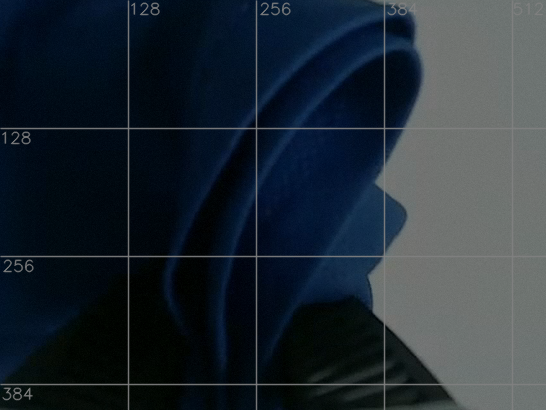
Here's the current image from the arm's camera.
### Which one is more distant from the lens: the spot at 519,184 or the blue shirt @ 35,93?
spot at 519,184

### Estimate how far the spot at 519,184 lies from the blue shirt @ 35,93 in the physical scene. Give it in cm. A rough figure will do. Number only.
20

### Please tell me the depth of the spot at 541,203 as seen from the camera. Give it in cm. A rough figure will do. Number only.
26

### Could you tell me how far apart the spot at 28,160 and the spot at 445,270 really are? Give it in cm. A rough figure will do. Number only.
17

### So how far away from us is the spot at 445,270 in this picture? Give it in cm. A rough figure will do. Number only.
24

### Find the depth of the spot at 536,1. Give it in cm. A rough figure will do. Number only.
24

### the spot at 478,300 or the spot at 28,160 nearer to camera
spot at 28,160

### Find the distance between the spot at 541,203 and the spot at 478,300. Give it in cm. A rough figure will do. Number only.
5

